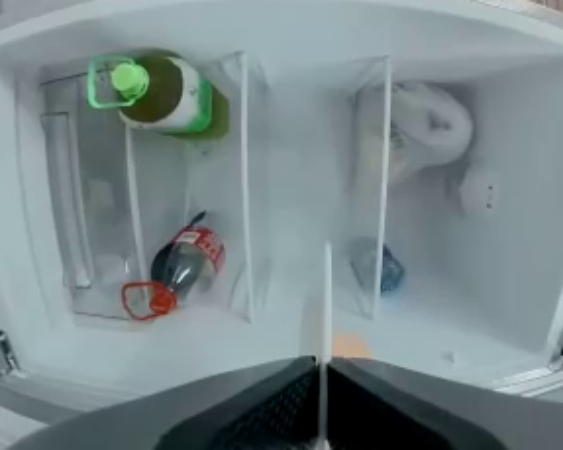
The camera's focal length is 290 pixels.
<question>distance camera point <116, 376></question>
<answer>35.8 cm.</answer>
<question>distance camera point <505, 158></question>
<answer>38.6 cm.</answer>
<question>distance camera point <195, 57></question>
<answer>39.6 cm.</answer>
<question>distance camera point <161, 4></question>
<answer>23.5 cm.</answer>
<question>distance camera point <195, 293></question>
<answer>49.6 cm.</answer>
